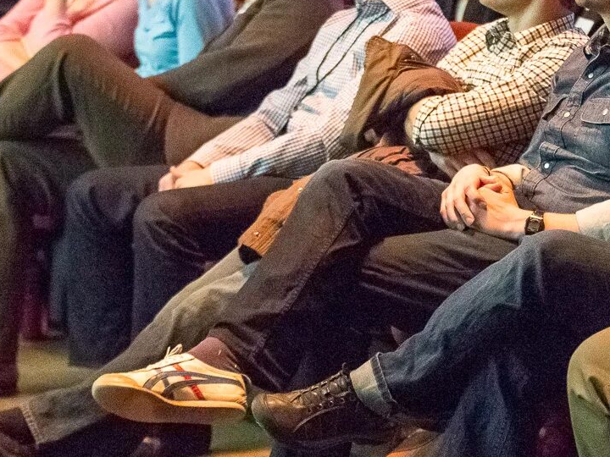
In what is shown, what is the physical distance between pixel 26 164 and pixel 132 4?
1.02 m

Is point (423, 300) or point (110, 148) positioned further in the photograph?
point (110, 148)

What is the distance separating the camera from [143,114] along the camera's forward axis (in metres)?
7.46

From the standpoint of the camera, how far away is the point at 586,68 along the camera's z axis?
5.85m

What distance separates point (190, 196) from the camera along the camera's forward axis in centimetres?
689

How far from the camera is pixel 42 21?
8792 millimetres

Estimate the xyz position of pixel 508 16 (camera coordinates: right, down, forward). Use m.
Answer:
(0.35, -0.37, 6.44)

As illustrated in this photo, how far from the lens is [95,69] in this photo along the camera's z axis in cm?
744

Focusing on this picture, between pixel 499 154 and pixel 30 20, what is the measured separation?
3.10 meters

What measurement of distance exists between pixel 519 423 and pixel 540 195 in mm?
794

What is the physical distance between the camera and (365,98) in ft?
21.1

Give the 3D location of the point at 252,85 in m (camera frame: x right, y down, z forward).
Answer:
(-0.11, -0.29, 7.54)

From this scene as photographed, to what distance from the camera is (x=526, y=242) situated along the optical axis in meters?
4.97

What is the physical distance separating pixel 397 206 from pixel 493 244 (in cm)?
25

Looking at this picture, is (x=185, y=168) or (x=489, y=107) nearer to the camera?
(x=489, y=107)

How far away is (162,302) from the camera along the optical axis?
6924 millimetres

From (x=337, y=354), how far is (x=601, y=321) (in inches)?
34.1

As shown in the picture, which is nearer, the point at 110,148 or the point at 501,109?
the point at 501,109

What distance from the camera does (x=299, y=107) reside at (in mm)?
7220

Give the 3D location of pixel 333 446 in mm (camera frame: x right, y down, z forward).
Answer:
(42, 322, 5511)

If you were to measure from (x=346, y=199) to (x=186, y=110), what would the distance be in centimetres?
190
